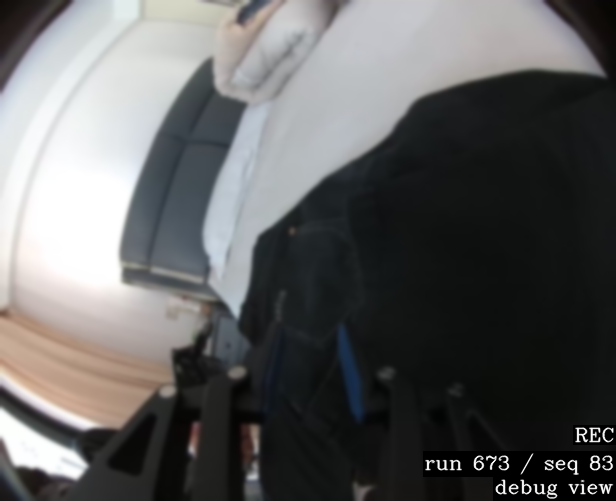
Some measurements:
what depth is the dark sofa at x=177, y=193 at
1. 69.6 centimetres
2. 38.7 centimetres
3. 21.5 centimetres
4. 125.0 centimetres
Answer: 4
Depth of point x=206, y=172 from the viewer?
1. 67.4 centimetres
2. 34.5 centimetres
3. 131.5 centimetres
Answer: 3
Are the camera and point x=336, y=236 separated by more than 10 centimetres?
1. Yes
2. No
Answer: 1
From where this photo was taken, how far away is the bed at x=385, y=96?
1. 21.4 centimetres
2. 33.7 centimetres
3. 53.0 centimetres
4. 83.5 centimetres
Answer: 1
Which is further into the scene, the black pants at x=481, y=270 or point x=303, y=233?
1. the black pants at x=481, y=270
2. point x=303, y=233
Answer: 2
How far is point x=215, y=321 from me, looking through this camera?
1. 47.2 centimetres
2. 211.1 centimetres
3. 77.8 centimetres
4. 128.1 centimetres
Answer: 4
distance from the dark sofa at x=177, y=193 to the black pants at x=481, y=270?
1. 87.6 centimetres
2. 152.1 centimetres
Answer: 2
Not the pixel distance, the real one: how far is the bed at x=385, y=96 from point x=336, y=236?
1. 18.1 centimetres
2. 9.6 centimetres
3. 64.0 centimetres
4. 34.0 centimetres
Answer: 1
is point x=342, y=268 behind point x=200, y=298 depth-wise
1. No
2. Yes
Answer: 1
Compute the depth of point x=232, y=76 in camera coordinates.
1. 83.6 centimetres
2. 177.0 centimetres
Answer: 1
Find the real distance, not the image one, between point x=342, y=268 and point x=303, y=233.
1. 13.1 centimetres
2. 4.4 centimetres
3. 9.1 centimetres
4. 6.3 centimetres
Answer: 3
